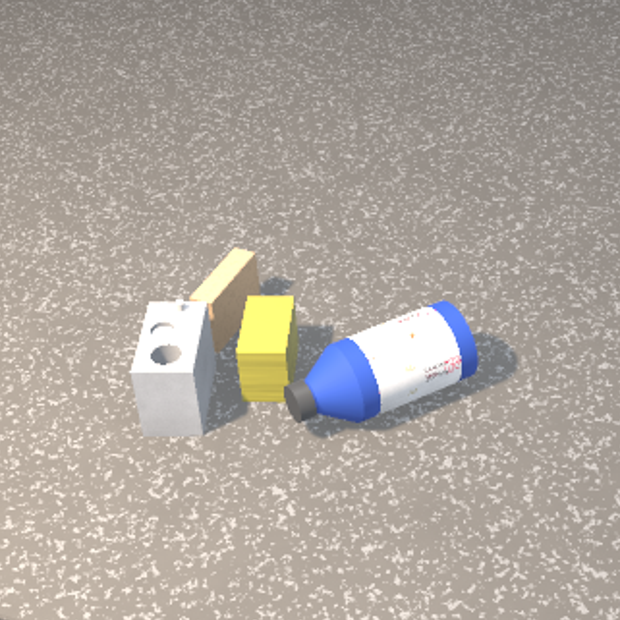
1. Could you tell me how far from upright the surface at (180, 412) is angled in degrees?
~0 degrees.
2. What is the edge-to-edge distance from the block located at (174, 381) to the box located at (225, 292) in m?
~0.012 m.
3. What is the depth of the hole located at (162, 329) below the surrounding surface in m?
~0.004 m.
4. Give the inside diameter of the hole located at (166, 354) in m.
~0.024 m.
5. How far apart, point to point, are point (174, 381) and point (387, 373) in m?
~0.160 m.
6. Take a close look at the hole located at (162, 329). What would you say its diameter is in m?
~0.019 m.
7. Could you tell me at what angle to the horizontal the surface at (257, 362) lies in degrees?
~88 degrees.
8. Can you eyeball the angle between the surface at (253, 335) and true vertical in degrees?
~90 degrees.
